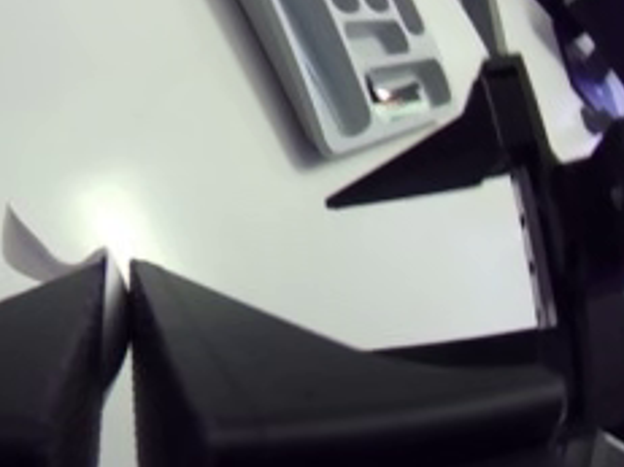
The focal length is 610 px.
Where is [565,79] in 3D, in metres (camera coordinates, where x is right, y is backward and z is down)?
(0.591, -1.276, -0.307)

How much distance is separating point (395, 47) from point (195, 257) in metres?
0.383

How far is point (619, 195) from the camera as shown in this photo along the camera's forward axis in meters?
0.200

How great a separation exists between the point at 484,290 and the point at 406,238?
0.502ft

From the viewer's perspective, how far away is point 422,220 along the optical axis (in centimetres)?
64.3

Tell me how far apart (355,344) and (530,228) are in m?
0.291

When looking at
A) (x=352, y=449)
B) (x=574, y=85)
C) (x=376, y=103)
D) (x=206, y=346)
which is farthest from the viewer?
(x=574, y=85)

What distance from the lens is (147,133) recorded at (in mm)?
423

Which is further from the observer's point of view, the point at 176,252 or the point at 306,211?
the point at 306,211

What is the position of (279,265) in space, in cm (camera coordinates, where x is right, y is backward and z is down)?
(-2.5, -47.7, 2.5)

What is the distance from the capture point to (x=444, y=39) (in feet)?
2.794

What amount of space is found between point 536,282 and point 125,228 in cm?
26.0

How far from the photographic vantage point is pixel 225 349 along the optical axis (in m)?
0.065

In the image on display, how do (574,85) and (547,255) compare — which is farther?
(574,85)

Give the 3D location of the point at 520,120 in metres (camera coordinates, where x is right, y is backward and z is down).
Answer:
(0.088, -0.243, -0.042)

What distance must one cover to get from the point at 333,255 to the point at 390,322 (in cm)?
8.8

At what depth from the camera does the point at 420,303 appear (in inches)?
23.43

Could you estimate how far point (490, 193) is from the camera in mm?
783

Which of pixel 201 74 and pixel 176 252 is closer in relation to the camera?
pixel 176 252

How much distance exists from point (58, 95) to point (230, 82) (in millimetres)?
165

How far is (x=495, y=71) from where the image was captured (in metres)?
0.256

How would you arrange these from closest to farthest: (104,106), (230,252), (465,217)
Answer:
1. (104,106)
2. (230,252)
3. (465,217)

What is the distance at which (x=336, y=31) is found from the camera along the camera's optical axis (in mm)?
567
